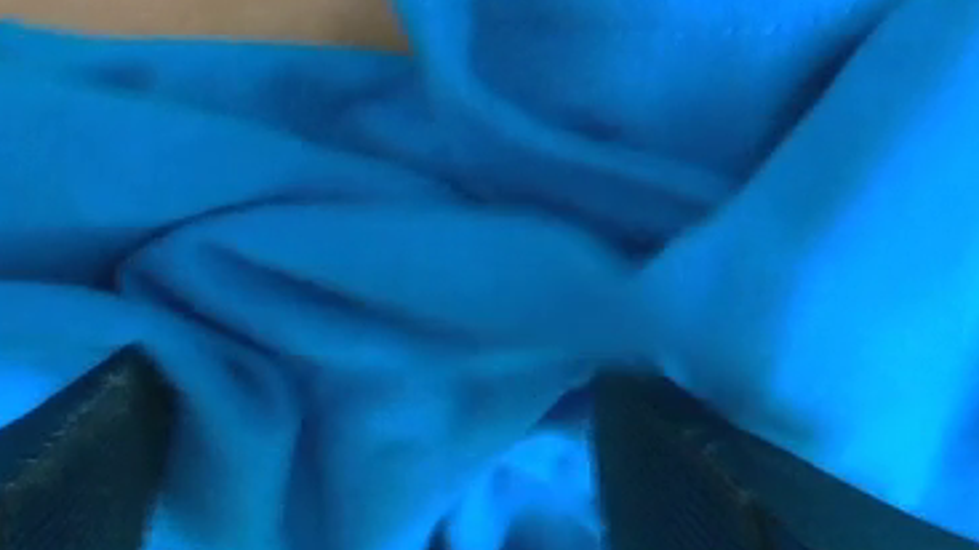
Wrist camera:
### How far into the scene is the blue cloth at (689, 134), counting from the camera (inches)?
5.0 in

### Compute the lateral displacement of the blue cloth from the center of the fingertips. In inches, please.
1.5 in to the right

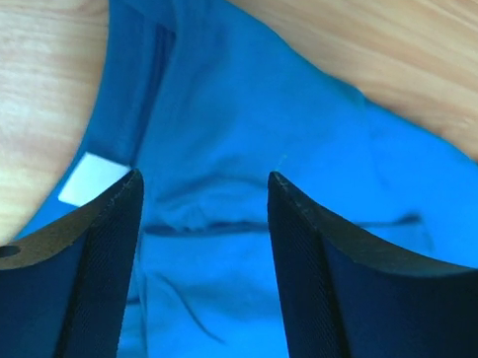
### How far into the scene is the small white tag, counting from the camera (inches)?
6.8 in

### Compute the lateral displacement of the small white tag from the center of the fingertips. In inches, please.
1.9 in to the left

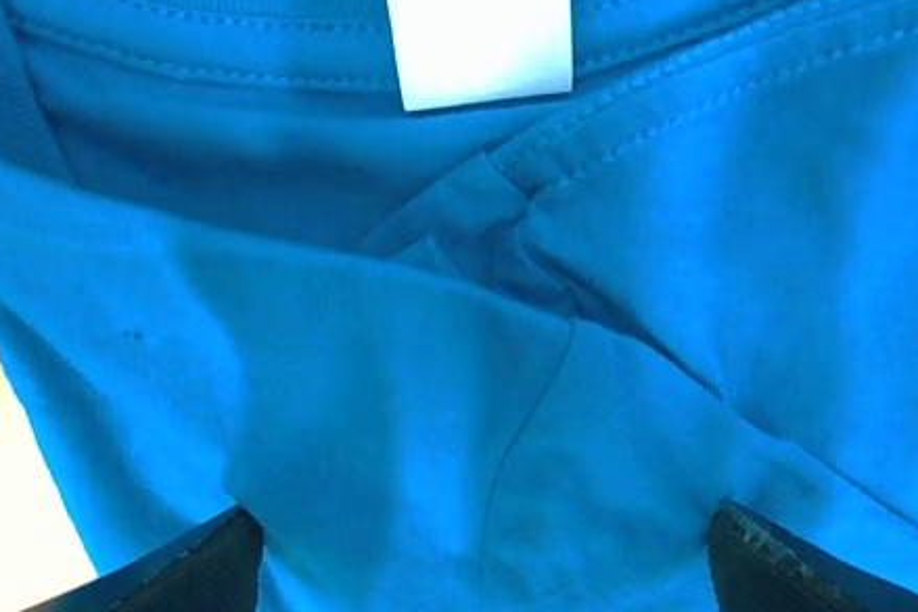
### How far into the scene is the blue cloth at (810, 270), counting from the camera (inches)?
5.0 in

### Compute the lateral displacement of the blue cloth from the center of the fingertips. In inches, please.
2.0 in to the right

